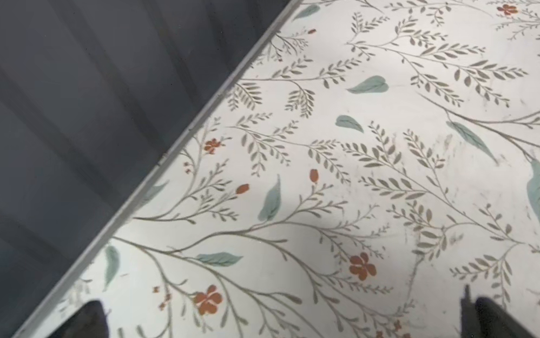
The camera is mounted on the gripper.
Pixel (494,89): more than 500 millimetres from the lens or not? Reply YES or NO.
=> NO
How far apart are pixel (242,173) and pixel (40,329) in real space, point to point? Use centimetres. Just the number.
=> 14.6
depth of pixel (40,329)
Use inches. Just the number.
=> 9.3
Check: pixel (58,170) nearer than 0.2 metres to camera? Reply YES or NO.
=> NO
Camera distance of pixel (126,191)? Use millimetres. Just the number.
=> 330
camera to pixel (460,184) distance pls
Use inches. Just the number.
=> 8.8
